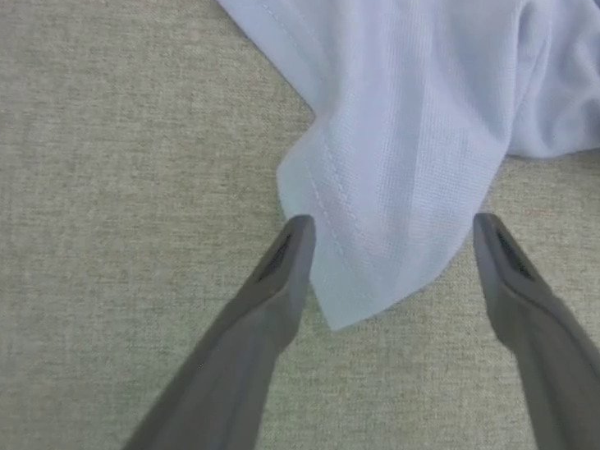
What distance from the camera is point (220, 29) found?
0.453 ft

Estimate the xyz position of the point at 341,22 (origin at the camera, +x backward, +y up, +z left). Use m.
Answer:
(-0.117, 0.062, -0.012)

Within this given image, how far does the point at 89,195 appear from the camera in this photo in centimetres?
13.8

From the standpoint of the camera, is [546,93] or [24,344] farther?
[24,344]

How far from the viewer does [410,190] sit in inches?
4.40

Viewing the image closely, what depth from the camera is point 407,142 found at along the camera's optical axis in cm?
11.2

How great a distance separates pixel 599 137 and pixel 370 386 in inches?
4.65

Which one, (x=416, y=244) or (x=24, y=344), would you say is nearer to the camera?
(x=416, y=244)

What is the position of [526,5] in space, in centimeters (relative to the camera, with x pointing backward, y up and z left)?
(-10.1, 6.4, -6.5)

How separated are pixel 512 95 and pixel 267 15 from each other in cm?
8.3

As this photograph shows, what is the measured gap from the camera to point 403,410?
13.5 cm

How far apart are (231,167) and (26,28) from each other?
0.080m

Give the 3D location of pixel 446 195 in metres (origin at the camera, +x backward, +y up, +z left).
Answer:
(-0.112, 0.009, -0.043)

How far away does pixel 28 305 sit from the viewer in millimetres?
138

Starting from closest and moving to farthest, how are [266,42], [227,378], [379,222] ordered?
[227,378] → [379,222] → [266,42]

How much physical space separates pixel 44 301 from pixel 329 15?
12.5 centimetres

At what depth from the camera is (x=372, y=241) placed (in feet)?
0.371

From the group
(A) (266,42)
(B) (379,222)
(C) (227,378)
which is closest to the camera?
(C) (227,378)

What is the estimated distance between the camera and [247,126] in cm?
13.6

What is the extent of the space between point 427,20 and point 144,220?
0.360ft

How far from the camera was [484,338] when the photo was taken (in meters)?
0.134

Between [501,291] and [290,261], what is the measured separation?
45 millimetres

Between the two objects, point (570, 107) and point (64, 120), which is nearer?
point (570, 107)
